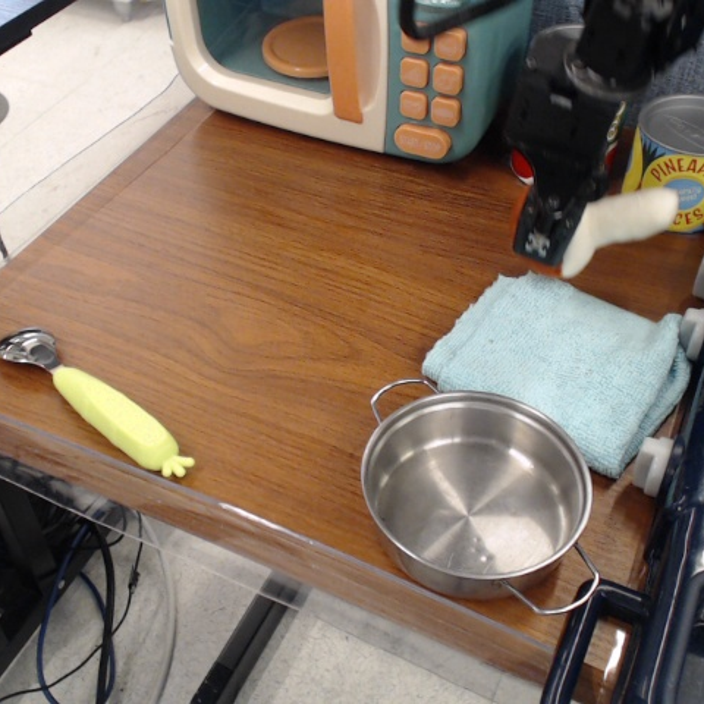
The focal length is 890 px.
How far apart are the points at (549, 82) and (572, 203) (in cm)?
6.0
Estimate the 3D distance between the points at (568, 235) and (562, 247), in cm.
1.1
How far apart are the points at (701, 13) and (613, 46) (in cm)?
3.8
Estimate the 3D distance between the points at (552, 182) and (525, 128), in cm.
3.0
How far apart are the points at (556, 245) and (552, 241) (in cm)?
0.7
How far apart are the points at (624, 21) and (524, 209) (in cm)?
10.1
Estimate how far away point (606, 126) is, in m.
0.406
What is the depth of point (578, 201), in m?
0.432
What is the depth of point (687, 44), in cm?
38.6
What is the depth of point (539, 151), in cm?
42.8
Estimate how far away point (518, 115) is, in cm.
41.9
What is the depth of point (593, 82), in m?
0.390
